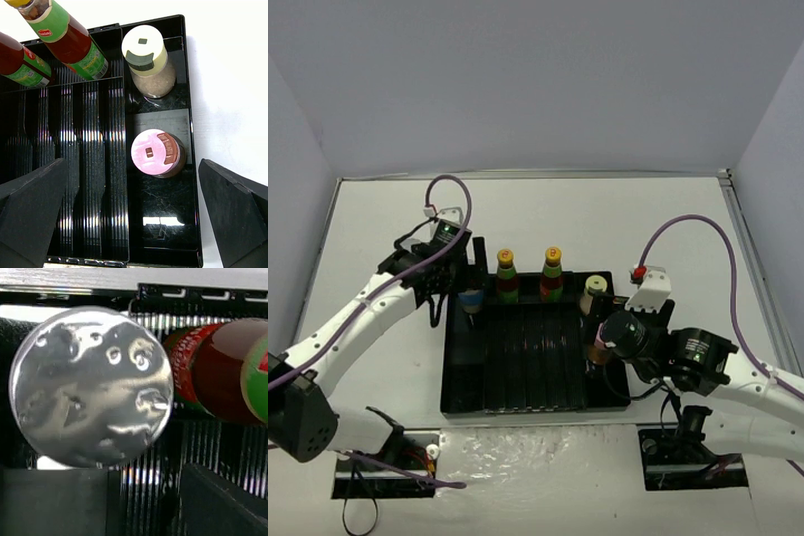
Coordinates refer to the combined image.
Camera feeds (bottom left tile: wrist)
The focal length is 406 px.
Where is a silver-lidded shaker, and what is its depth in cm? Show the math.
Pixel: (92, 385)
Endpoints: (8, 387), (173, 387)
Span in the image = 173 - 8 = 165 px
Actual span ≈ 5.7 cm
Distance from the camera = focal length * actual span / span in the image = 406 * 5.7 / 165 = 14.0 cm
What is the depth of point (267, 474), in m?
0.308
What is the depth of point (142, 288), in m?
0.233
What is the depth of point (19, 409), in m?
0.139
